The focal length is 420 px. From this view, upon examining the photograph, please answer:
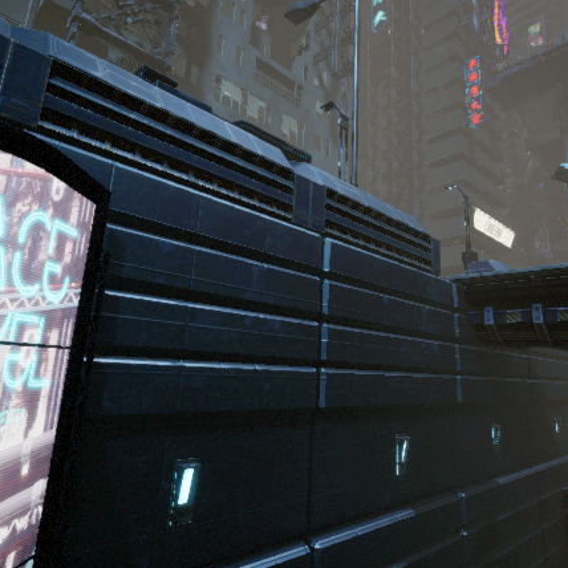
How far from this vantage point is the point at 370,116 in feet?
175

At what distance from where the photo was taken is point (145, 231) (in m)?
6.64

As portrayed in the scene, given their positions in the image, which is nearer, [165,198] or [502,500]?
[165,198]

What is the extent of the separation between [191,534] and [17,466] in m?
2.83

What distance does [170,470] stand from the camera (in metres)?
6.60

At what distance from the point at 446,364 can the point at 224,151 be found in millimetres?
8667

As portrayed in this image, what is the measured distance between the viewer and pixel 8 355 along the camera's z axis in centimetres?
513

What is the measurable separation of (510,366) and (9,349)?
15.5 meters

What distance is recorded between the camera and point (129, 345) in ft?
20.1

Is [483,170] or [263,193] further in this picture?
[483,170]

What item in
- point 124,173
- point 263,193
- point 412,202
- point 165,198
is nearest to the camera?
point 124,173

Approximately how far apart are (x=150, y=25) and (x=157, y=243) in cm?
2015

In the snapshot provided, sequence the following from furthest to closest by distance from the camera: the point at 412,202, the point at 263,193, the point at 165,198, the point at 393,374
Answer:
the point at 412,202 → the point at 393,374 → the point at 263,193 → the point at 165,198

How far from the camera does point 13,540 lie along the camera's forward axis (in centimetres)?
521

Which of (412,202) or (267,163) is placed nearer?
(267,163)

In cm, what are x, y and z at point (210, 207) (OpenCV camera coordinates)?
(-127, -133, 726)

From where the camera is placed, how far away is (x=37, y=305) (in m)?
5.36

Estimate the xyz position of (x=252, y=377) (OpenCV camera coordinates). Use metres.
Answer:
(-0.55, 1.62, 7.56)

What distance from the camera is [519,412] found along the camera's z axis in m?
16.2

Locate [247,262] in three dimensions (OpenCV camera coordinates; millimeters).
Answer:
(-664, -416, 7712)

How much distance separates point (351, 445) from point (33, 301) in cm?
699

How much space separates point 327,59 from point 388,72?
77.8 ft

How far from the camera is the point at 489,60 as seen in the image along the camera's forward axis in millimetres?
52266
